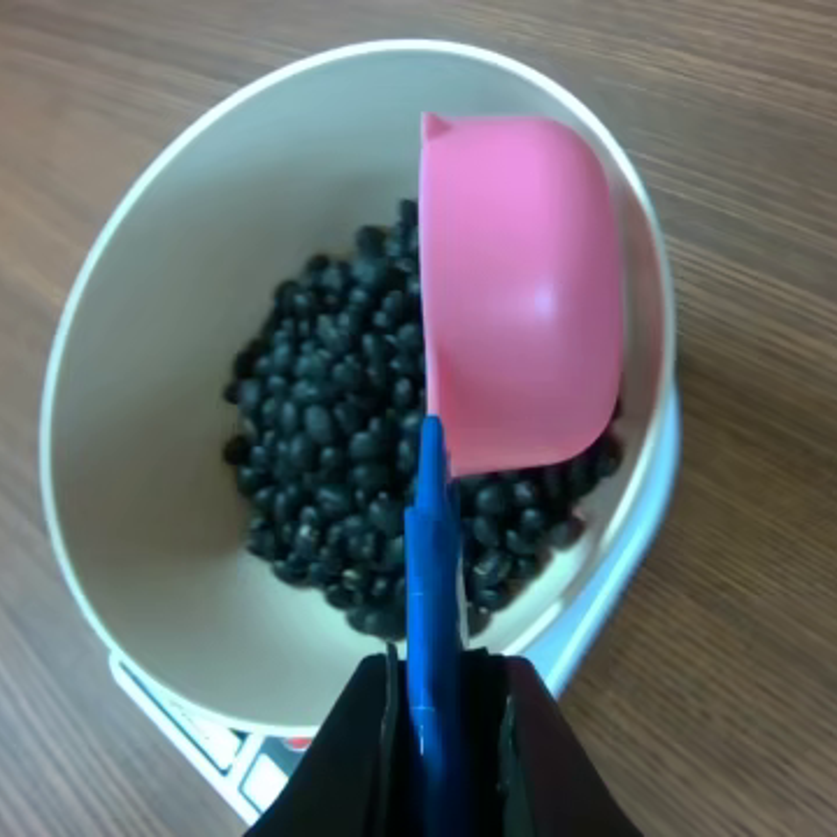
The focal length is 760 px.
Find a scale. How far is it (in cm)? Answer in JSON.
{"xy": [245, 763], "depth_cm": 25.2}
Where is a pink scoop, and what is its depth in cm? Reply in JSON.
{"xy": [519, 235], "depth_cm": 12.7}
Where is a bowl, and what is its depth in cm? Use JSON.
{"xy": [291, 166], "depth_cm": 22.2}
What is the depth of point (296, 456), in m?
0.214
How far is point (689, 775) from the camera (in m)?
0.215
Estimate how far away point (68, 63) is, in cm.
41.9
